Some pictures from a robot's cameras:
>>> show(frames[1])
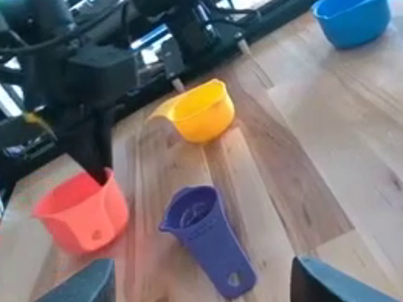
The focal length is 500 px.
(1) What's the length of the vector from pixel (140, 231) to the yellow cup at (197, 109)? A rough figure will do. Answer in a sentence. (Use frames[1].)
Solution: The 3D distance between pixel (140, 231) and the yellow cup at (197, 109) comes to 176 mm.
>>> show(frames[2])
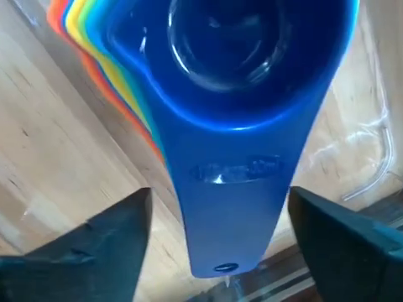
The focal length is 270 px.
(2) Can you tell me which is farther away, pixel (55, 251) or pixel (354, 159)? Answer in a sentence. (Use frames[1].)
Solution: Of pixel (55, 251) and pixel (354, 159), the one farther from the camera is pixel (55, 251).
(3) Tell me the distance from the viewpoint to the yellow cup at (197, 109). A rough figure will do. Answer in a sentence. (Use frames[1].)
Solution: The depth at the yellow cup at (197, 109) is 590 mm.
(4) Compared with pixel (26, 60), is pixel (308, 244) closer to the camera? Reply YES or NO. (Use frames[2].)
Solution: YES.
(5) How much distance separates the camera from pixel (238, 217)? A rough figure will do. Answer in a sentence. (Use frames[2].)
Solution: The z-distance from the camera to pixel (238, 217) is 105 mm.
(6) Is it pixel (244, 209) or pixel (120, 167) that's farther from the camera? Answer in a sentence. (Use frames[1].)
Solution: Comparing pixel (120, 167) and pixel (244, 209), the more distant object is pixel (120, 167).
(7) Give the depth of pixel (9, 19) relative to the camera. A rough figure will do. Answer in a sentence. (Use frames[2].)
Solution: The distance between the lens and pixel (9, 19) is 121 mm.
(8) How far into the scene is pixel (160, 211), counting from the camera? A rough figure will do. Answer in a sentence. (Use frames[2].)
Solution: The range from the camera to pixel (160, 211) is 177 mm.
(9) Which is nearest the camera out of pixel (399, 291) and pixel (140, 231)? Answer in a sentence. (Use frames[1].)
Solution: Of pixel (399, 291) and pixel (140, 231), the camera is closer to pixel (399, 291).
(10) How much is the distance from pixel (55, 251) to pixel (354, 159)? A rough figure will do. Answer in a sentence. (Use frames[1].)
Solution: The vector from pixel (55, 251) to pixel (354, 159) has a length of 325 mm.
